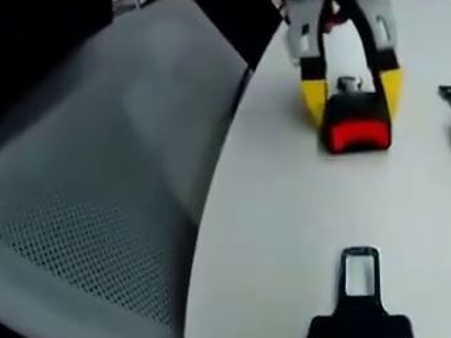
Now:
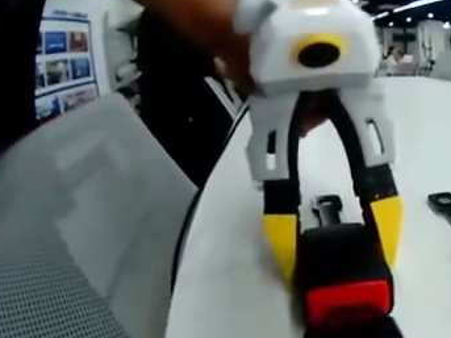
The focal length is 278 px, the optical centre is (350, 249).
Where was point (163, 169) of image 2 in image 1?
[222, 52]
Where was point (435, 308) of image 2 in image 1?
[419, 152]
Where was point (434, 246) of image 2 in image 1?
[432, 118]
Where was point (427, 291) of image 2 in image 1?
[417, 141]
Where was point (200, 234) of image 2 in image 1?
[252, 99]
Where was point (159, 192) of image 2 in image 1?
[218, 69]
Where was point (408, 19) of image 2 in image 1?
out of view
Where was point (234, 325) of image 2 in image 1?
[273, 149]
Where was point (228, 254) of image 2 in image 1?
[274, 110]
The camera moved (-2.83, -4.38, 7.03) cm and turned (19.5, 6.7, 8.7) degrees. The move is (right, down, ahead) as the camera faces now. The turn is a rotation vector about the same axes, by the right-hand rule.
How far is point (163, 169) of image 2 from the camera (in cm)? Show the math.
Match in image 1: (222, 52)
Lens distortion: too large to triangulate
Depth ≈ 28.2 cm
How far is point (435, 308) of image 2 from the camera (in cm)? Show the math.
Match in image 1: (419, 152)
Lens distortion: too large to triangulate
Depth ≈ 15.8 cm
